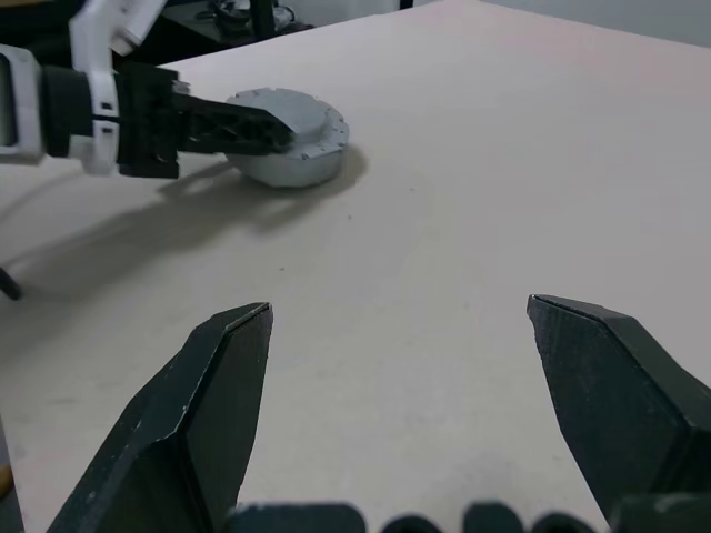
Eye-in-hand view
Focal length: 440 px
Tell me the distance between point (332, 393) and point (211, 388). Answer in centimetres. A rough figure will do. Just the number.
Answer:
13
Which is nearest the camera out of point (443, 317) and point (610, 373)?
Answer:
point (610, 373)
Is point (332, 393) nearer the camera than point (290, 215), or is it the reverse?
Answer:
point (332, 393)
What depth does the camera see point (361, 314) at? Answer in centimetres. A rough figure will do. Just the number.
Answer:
22
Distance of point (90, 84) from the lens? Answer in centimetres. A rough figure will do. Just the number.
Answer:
23
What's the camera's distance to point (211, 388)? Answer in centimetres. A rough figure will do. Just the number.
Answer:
7
